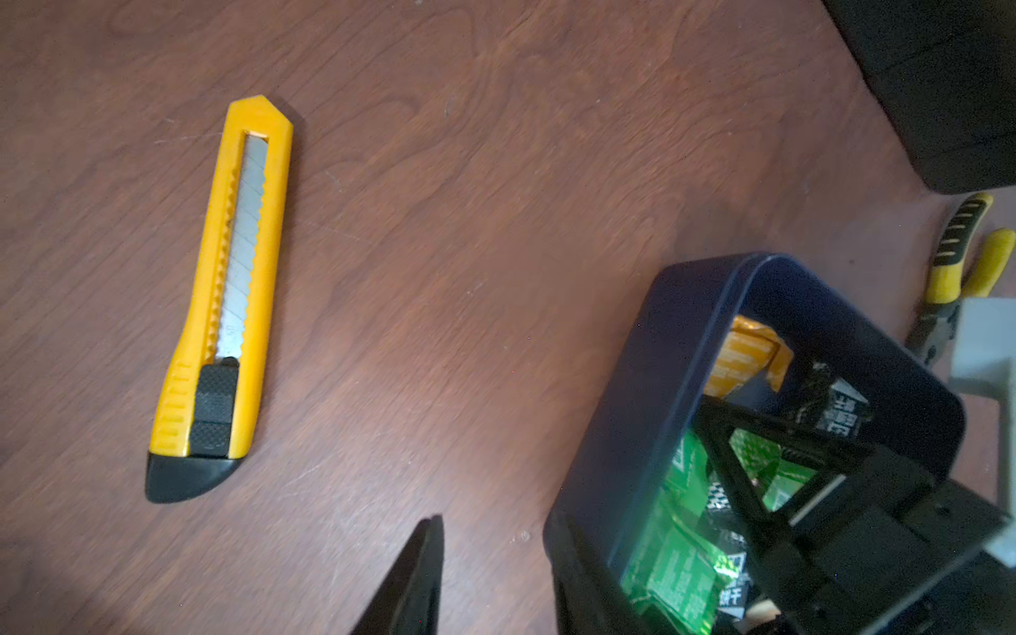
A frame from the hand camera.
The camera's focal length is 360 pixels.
Question: Figure out the length of the yellow utility knife seen at 209,400. A rough figure will do.
Answer: 15cm

Question: Would you say the green packet seen at 679,574 or the yellow utility knife seen at 209,400 is farther from the camera?
Answer: the green packet

